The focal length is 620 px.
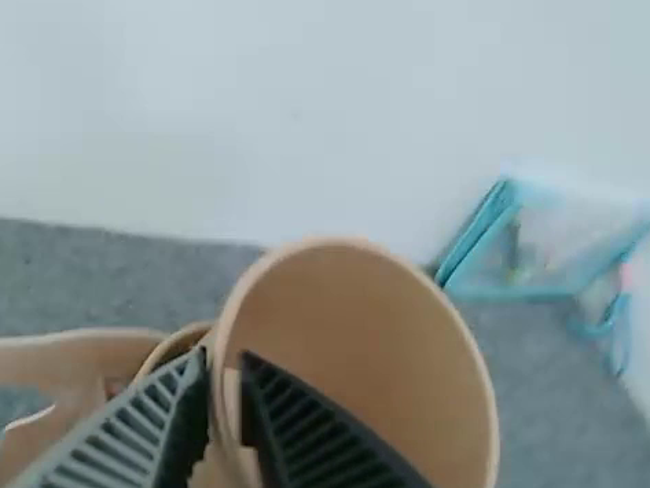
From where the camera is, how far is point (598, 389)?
0.527 m

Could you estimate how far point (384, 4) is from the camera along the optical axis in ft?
1.306

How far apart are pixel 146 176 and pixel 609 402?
16.14 inches

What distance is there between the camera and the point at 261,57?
15.60 inches

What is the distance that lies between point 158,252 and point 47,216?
8.2cm

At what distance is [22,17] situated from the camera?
333mm

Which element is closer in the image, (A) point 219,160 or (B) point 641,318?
(A) point 219,160

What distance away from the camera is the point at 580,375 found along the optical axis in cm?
52.6

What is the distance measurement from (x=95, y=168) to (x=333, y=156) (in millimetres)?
173

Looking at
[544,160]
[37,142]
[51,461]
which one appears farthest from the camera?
[544,160]

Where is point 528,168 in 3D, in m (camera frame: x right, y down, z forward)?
(0.172, -0.064, 0.545)

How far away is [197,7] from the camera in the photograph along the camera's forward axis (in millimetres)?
360

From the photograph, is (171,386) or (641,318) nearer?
(171,386)

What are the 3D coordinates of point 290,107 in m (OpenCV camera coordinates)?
(-0.024, -0.094, 0.431)

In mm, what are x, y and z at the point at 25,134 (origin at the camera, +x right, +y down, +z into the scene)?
(-189, -70, 384)

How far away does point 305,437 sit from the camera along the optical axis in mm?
98

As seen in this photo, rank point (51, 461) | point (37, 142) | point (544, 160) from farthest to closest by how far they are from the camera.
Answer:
point (544, 160), point (37, 142), point (51, 461)

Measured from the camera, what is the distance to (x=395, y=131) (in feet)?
1.554

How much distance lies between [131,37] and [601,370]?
1.488 ft

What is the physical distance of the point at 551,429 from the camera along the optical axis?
47.2 centimetres

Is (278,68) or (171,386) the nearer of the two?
(171,386)

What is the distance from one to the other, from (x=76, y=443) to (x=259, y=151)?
36.9 cm

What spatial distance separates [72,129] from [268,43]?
13.7cm
